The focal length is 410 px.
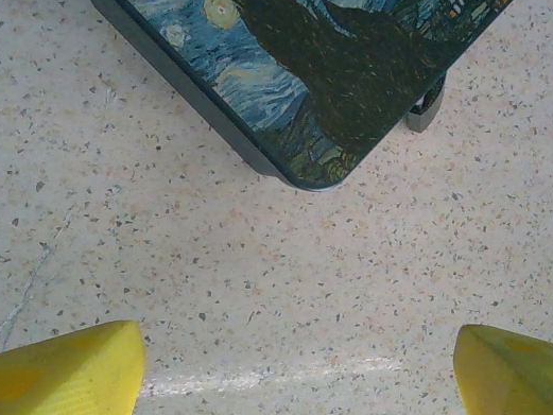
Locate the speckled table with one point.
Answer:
[271, 290]

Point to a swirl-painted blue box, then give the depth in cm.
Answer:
(303, 34), 13.2 cm

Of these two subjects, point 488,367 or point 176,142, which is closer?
point 488,367

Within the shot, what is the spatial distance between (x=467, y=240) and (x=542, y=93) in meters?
0.102

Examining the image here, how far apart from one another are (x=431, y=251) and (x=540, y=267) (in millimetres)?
82

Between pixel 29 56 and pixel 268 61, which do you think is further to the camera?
pixel 29 56

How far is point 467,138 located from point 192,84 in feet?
0.567

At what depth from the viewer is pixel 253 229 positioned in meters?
0.212

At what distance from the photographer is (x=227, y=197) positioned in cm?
20.7

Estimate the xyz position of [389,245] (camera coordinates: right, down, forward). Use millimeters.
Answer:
(63, 21, 230)

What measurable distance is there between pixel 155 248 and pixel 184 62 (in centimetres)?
10.5

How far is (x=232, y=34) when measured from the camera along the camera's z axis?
0.127m

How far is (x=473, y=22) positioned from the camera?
0.146 m

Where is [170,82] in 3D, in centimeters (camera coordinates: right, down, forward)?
(-4.8, -5.7, 18.9)

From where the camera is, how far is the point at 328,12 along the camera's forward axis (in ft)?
0.436

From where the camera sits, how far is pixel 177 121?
19.8 cm

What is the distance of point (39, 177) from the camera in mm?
187

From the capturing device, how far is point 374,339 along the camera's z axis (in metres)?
0.234
